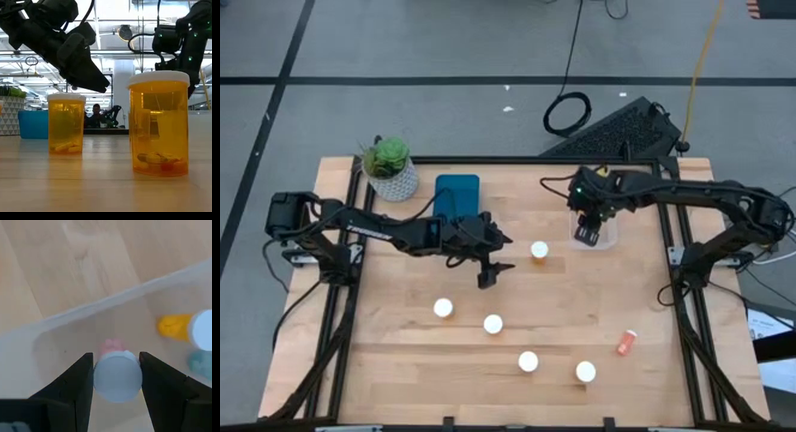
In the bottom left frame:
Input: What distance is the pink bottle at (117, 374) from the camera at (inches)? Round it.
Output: Roughly 4 inches.
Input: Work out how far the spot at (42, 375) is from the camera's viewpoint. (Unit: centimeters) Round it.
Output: The camera is 17 centimeters from the spot at (42, 375).
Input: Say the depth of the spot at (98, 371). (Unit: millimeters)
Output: Roughly 95 millimeters from the viewpoint.
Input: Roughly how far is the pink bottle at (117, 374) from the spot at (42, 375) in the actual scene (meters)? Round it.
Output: About 0.10 meters, straight-line.
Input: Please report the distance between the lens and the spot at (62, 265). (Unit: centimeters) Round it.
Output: Looks like 17 centimeters.
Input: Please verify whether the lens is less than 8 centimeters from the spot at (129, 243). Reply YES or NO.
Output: NO
